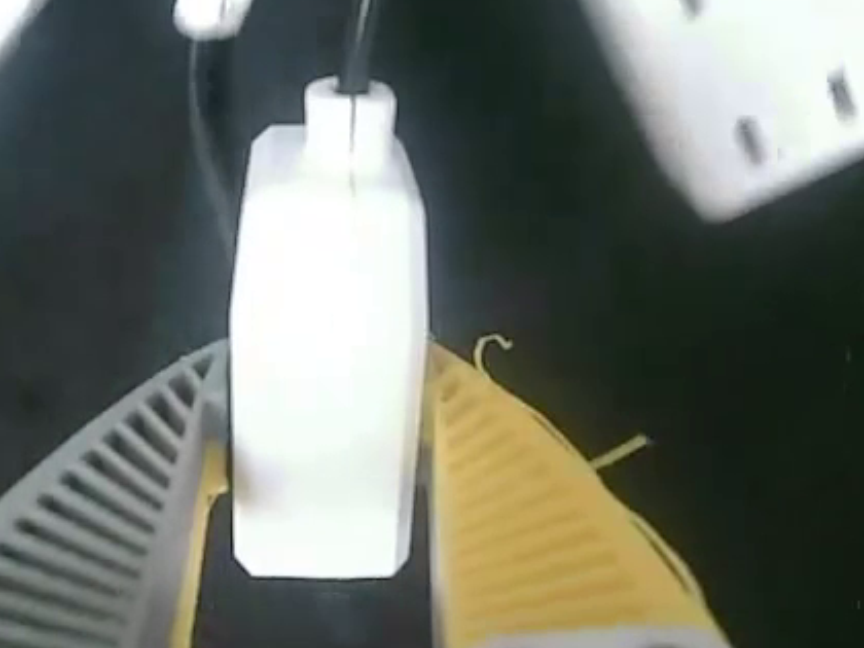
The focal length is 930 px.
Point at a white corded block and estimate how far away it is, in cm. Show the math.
Position in the image: (330, 293)
Edge pixels: (329, 81), (329, 577)
Size in the image = 577 - 81 = 496 px
Physical size ≈ 6.5 cm
Depth = focal length * physical size / size in the image = 930 * 6.5 / 496 = 12.2 cm
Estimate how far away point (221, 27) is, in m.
0.124
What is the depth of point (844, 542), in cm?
18.0
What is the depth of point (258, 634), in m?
0.187
